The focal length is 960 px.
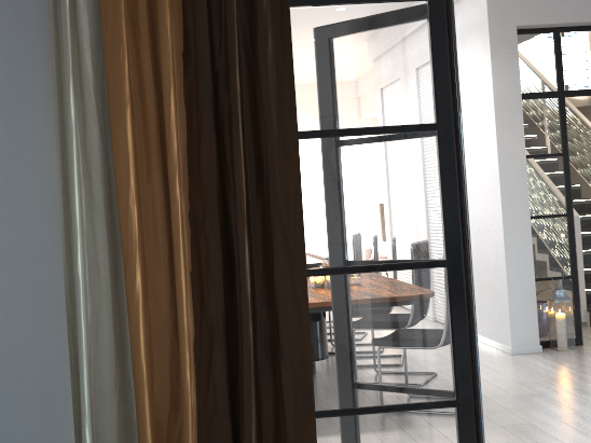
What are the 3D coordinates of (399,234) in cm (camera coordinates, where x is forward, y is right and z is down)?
(362, 39, 5)

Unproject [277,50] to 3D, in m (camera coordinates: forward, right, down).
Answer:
(3.19, -0.06, -0.57)

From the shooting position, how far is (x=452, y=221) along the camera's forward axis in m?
3.63

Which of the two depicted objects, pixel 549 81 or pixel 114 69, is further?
pixel 549 81

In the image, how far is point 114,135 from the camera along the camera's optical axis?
3153mm

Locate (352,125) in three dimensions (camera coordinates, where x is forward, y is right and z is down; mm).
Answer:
(3587, 211, -360)

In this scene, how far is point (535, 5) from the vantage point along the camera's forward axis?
316 inches

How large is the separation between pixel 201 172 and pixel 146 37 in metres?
0.50

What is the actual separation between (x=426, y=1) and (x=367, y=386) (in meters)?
1.46

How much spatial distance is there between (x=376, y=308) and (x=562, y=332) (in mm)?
4875

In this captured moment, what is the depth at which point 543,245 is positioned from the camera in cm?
826

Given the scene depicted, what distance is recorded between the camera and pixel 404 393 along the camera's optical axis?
11.9ft

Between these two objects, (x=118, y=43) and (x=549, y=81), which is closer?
(x=118, y=43)

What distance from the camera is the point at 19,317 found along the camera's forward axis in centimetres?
322

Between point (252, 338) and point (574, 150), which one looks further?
point (574, 150)

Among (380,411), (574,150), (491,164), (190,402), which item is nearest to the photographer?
(190,402)

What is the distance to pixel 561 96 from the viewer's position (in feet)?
27.1

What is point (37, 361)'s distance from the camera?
10.6 feet

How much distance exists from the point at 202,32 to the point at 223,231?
67cm

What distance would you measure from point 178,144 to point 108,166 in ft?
0.82

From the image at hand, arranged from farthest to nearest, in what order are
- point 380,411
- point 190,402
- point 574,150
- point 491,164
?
point 574,150 > point 491,164 > point 380,411 > point 190,402

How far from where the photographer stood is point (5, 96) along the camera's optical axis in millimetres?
3202

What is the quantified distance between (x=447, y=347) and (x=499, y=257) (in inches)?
182
